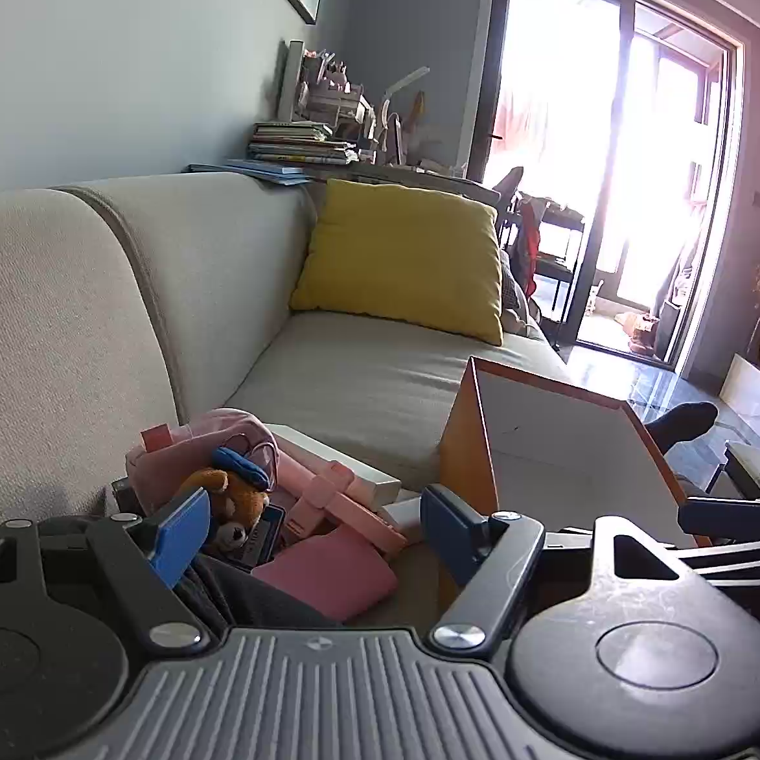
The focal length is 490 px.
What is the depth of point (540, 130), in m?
2.428
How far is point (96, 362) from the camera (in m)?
0.403
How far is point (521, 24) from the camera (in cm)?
221.5
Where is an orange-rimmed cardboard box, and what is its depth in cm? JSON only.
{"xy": [551, 451], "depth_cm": 56.1}
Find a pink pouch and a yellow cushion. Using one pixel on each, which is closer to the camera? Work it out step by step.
Pink pouch: pixel (339, 574), depth: about 35.1 cm
Yellow cushion: pixel (389, 252), depth: about 95.8 cm
Comparison: 35.1 < 95.8
Answer: pink pouch
